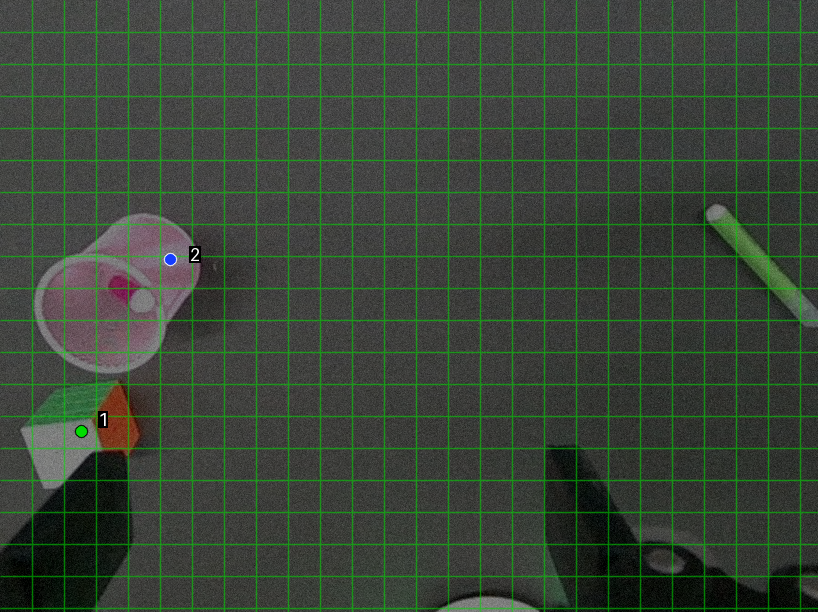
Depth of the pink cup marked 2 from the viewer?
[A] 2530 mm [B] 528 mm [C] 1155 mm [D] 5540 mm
B
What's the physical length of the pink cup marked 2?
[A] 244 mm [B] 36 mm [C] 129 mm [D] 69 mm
C
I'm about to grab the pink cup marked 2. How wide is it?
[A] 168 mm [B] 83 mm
B
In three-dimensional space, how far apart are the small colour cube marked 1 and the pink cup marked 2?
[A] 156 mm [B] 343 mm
A
